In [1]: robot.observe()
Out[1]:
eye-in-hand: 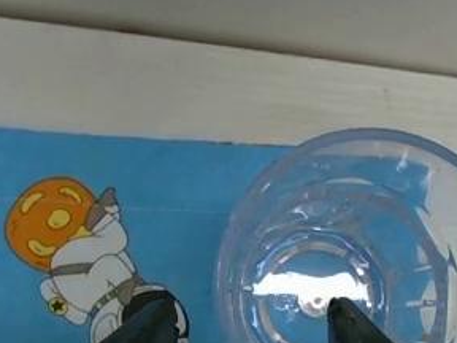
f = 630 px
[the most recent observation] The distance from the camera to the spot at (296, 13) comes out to 0.241 m.
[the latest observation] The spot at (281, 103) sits 0.260 m from the camera.
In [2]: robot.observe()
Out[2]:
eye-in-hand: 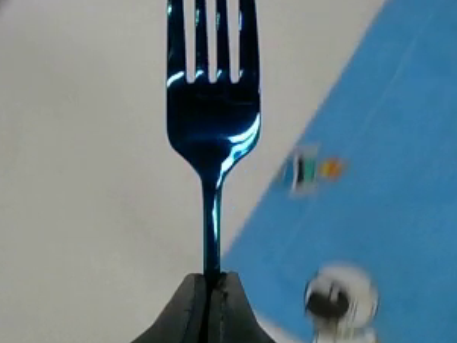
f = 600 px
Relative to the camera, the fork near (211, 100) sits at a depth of 0.146 m.
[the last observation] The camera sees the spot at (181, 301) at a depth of 0.121 m.
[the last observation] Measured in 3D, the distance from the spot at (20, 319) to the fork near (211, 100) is 0.259 m.
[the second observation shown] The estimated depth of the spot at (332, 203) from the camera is 0.315 m.
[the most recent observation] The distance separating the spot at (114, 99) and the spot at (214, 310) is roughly 0.292 m.
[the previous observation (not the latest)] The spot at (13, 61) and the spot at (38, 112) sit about 0.023 m from each other.
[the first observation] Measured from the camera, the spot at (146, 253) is 0.241 m away.
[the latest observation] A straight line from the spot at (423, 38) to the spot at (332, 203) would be 0.105 m long.
